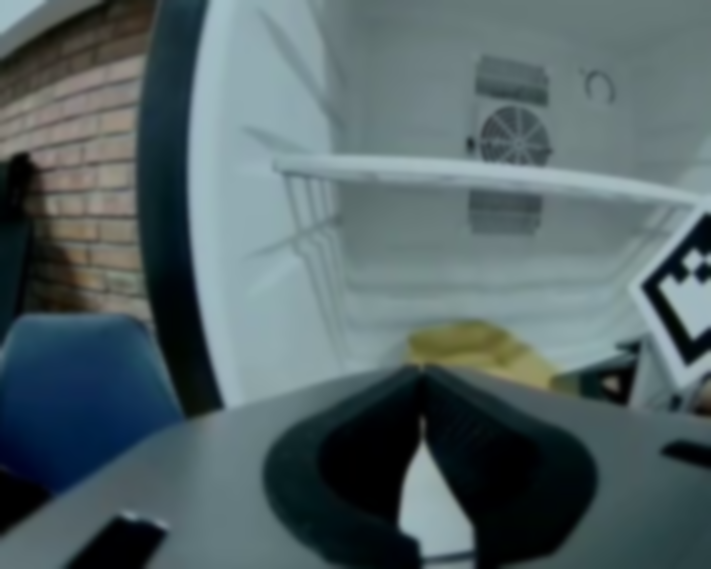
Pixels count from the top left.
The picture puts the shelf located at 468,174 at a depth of 3.8 in.
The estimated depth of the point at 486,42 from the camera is 7.5 in.
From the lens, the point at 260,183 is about 3.7 in away.
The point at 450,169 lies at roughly 3.8 in from the camera.
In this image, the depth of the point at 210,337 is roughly 3.3 in.
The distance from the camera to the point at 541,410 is 2.6 in.
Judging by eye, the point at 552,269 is 10.8 in from the camera.
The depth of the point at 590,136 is 8.2 in.
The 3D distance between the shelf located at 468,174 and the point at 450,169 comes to 0.3 in.
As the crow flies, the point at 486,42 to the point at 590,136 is 6.6 in.
